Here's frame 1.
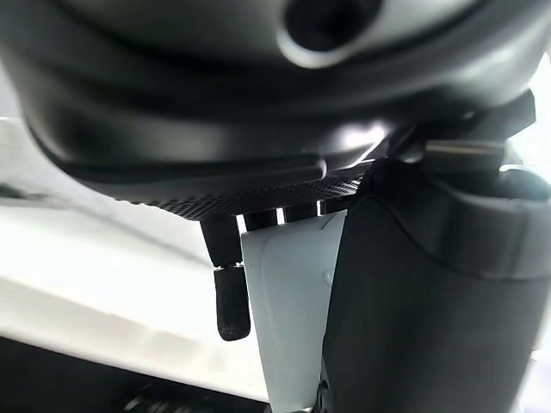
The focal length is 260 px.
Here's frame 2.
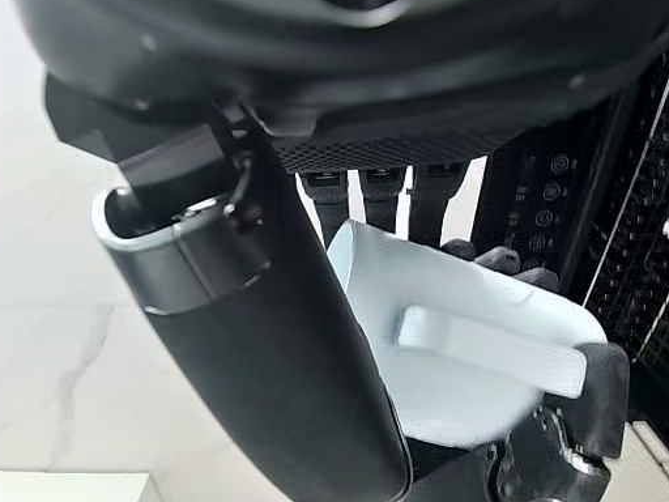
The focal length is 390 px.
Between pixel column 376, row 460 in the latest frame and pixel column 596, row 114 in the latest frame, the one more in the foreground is pixel column 376, row 460 in the latest frame.
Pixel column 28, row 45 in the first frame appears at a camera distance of 4.3 centimeters.
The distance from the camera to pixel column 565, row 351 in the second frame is 13.3 centimeters.
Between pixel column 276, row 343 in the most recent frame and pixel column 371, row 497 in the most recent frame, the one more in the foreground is pixel column 276, row 343 in the most recent frame.
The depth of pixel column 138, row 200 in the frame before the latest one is 7.0 centimeters.
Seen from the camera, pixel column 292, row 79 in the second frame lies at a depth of 4.8 centimeters.
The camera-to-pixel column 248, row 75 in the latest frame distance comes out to 4.8 centimeters.
